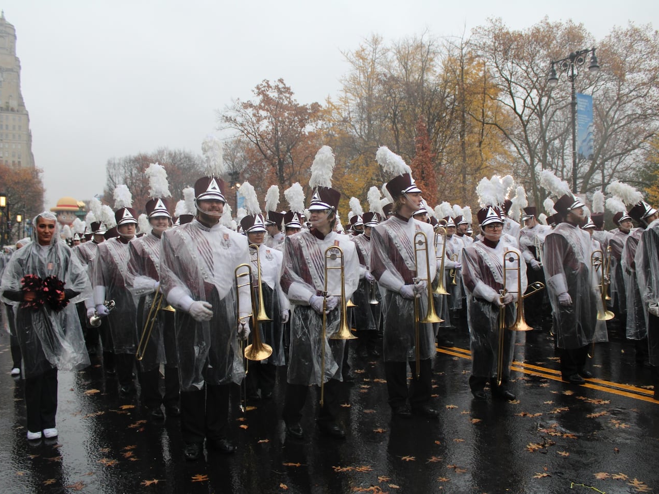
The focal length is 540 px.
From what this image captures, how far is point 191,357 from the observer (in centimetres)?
463

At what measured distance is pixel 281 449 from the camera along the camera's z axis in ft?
16.1

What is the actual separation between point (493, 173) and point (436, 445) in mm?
26474

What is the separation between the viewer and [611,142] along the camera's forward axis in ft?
95.1

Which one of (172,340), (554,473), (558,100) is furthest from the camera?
(558,100)

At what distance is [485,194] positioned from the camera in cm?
769

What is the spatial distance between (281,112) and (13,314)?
82.0ft

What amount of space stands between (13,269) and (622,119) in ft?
97.4

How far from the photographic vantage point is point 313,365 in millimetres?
5074

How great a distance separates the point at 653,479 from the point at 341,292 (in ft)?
9.70

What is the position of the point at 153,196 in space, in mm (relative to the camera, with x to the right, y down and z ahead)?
(-2236, -650, 6903)

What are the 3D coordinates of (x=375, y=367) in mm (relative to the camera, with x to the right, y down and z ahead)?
(694, 1814, 8129)

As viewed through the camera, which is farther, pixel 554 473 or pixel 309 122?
pixel 309 122

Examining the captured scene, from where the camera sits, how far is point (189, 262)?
4668mm

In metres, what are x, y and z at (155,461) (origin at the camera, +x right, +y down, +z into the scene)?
(-1.52, 1.88, 4.76)

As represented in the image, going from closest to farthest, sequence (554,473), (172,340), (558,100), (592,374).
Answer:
(554,473) < (172,340) < (592,374) < (558,100)

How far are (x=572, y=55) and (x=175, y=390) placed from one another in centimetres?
1633

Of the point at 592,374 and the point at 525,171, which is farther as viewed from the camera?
the point at 525,171

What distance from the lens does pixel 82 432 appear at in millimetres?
5619

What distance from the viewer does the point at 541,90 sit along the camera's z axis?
2783 centimetres

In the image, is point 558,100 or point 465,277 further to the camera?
point 558,100

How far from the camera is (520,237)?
12.7 metres

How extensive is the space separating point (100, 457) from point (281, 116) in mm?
27262
